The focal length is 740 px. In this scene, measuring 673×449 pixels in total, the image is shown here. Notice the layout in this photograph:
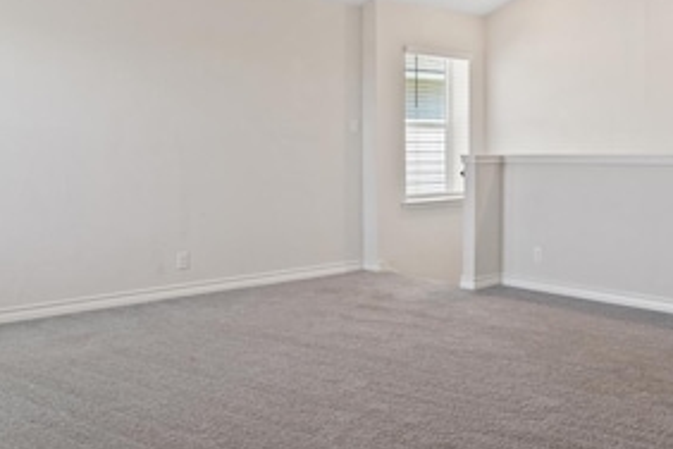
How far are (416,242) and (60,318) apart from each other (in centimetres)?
329

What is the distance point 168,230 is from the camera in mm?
6005

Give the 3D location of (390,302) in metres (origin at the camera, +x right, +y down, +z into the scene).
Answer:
(0.43, 0.57, 5.61)

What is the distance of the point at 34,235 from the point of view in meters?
5.43

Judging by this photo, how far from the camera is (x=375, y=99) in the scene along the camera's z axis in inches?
271

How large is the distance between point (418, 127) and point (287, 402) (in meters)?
4.31

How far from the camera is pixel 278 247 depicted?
661 cm

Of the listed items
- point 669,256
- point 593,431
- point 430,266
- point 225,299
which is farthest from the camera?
point 430,266

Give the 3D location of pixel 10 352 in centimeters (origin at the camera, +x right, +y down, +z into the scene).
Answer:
(-182, 70, 458)

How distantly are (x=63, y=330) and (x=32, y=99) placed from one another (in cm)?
158

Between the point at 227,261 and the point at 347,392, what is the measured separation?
2.93 meters

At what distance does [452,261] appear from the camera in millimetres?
7616

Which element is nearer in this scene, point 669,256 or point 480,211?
point 669,256

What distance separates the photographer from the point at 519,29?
710 centimetres

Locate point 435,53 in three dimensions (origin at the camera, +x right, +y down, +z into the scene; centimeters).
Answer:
(100, -171, 716)

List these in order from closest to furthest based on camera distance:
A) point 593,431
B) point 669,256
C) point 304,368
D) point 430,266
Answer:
point 593,431, point 304,368, point 669,256, point 430,266

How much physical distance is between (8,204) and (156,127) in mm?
1155

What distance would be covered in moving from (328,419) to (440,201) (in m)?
4.45

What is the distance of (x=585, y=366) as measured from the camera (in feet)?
12.5

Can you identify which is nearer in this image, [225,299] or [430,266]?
[225,299]

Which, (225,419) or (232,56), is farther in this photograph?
(232,56)

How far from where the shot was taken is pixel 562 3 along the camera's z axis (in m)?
6.65

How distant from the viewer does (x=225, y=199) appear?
627 cm
